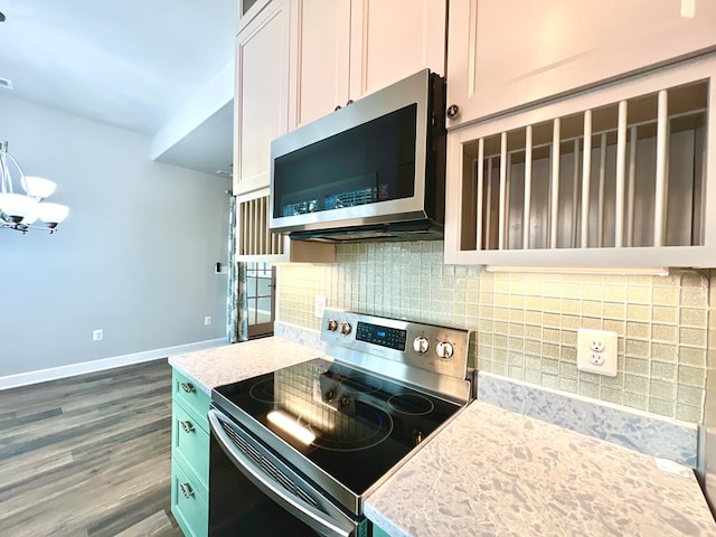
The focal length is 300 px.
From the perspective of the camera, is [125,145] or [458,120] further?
[125,145]

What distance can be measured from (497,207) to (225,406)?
3.65 ft

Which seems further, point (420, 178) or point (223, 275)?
point (223, 275)

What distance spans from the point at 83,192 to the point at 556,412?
4.47 metres

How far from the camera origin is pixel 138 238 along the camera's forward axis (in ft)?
12.2

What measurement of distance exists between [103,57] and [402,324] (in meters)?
2.95

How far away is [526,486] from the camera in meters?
0.62

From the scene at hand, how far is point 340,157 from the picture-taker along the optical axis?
95 centimetres

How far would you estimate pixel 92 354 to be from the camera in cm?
343

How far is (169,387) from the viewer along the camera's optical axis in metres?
3.06

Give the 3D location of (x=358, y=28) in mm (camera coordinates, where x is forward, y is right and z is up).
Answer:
(1014, 2, 798)

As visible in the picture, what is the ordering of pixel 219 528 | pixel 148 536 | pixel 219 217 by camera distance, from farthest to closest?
pixel 219 217, pixel 148 536, pixel 219 528

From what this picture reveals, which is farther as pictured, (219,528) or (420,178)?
(219,528)

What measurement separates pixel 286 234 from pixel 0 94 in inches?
144

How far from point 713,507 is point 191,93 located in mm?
3732

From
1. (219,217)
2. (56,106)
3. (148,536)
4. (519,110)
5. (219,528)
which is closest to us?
(519,110)

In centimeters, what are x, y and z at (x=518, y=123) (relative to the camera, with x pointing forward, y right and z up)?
(71, 37, 34)

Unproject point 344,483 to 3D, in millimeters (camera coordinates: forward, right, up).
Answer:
(618, -28, -436)

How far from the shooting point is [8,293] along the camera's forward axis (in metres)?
2.92

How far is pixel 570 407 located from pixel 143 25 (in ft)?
9.88

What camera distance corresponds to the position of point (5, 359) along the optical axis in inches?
115

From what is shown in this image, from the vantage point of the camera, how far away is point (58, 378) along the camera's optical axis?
319cm

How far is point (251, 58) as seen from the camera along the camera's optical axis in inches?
58.6
